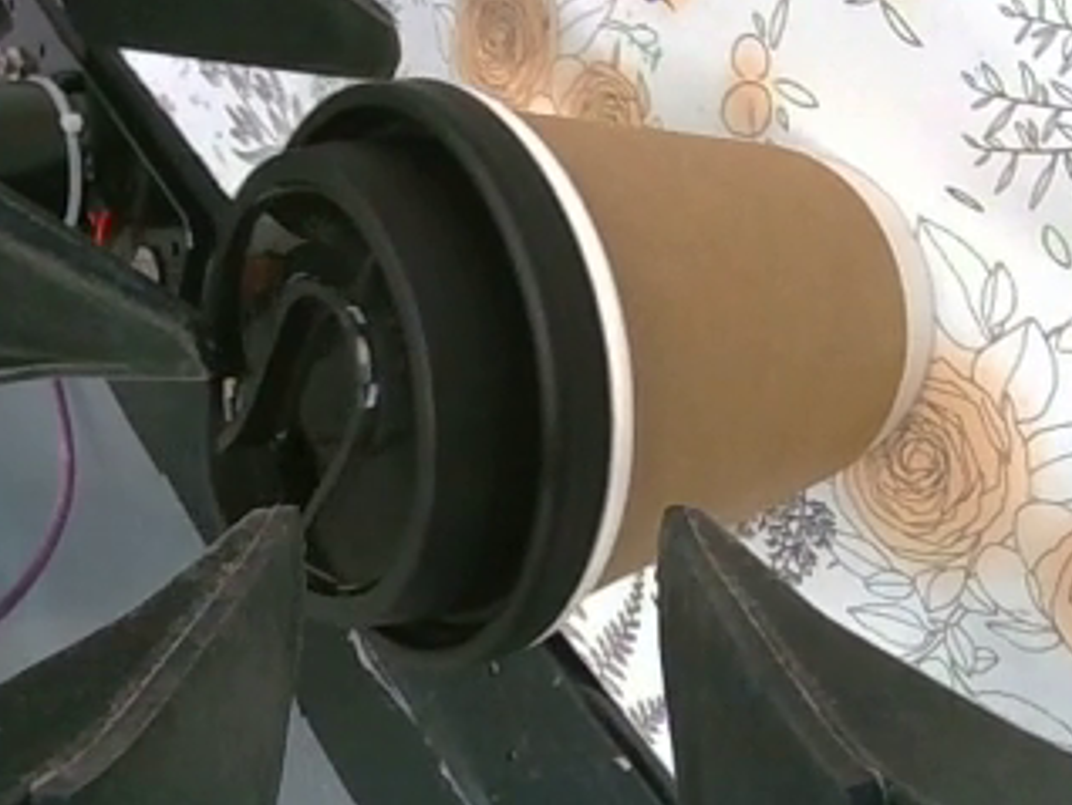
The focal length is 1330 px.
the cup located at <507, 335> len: 11.6 cm
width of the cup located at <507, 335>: 7.9 cm
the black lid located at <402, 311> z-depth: 17.0 cm
